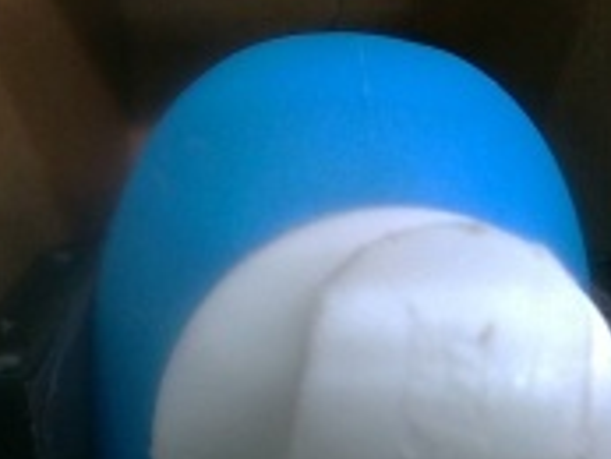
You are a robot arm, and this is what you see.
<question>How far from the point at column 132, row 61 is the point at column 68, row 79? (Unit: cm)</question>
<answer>8.0</answer>
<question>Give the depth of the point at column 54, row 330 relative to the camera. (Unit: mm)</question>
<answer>74</answer>
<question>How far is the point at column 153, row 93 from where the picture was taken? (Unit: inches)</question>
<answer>9.4</answer>
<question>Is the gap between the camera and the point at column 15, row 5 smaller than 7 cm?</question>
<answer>no</answer>
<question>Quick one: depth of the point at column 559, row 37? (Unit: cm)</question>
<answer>11.1</answer>
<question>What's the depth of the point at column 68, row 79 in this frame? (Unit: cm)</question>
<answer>16.0</answer>
